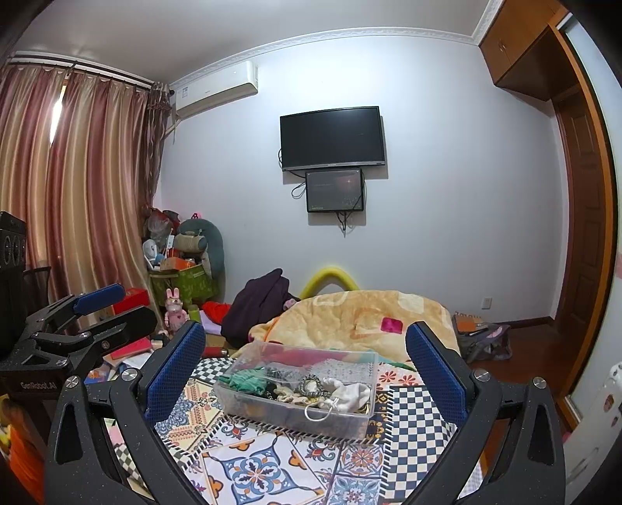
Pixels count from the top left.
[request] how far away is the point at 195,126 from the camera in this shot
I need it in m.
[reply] 1.84 metres
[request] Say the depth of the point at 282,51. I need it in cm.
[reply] 150 centimetres
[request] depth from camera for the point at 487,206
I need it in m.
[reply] 1.35 metres
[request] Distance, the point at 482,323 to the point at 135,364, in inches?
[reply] 78 inches
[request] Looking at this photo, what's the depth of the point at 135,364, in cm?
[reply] 73 centimetres
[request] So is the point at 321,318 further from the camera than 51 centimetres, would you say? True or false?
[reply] true
